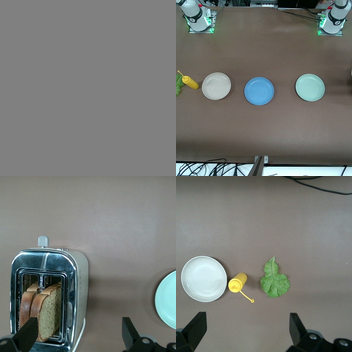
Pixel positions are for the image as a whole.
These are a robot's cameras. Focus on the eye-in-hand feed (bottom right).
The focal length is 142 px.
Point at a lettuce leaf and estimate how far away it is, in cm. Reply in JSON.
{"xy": [274, 280], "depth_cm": 58.9}
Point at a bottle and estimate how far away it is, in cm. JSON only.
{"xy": [237, 282], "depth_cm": 46.0}
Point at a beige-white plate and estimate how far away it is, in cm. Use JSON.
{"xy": [204, 278], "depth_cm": 61.9}
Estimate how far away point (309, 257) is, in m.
0.590
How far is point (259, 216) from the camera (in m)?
0.581
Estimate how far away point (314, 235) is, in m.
0.578
